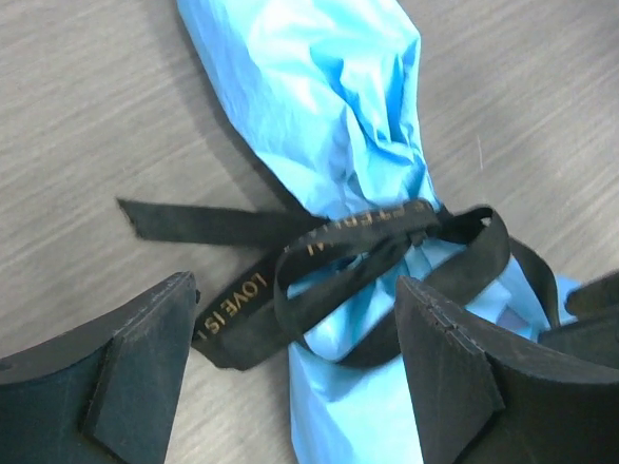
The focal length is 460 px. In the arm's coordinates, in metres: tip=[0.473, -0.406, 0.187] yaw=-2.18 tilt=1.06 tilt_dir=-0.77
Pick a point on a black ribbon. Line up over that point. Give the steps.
Black ribbon: at (256, 320)
Going straight down, the gripper lands at: (227, 292)
Error right in the picture ≈ 0.009 m
Error up in the picture ≈ -0.016 m
Picture right, in the arm's axes = (cos(yaw), sin(yaw)) = (cos(-2.18), sin(-2.18)) = (-0.572, -0.820)
Picture up, in the arm's axes = (-sin(yaw), cos(yaw)) = (0.820, -0.572)
Move = error right × picture right + error up × picture up = 0.009 × (-0.572, -0.820) + (-0.016) × (0.820, -0.572) = (-0.018, 0.002) m
Target = tip + move = (0.473, -0.406) + (-0.018, 0.002) = (0.455, -0.404) m
Distance to move = √((-0.018)² + 0.002²) = 0.018 m
Lined up to begin with (within 0.02 m)? 0.018 < 0.02, so yes
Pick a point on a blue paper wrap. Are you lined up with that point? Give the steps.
Blue paper wrap: at (306, 37)
Going straight down, the gripper lands at: (227, 292)
Error right in the picture ≈ 0.030 m
Error up in the picture ≈ 0.140 m
Picture right, in the arm's axes = (cos(yaw), sin(yaw)) = (cos(-2.18), sin(-2.18)) = (-0.572, -0.820)
Picture up, in the arm's axes = (-sin(yaw), cos(yaw)) = (0.820, -0.572)
Move = error right × picture right + error up × picture up = 0.030 × (-0.572, -0.820) + 0.140 × (0.820, -0.572) = (0.098, -0.105) m
Target = tip + move = (0.473, -0.406) + (0.098, -0.105) = (0.571, -0.511) m
Distance to move = √(0.098² + (-0.105)²) = 0.144 m
Lined up (within 0.02 m)? 0.144 ≥ 0.02, so no
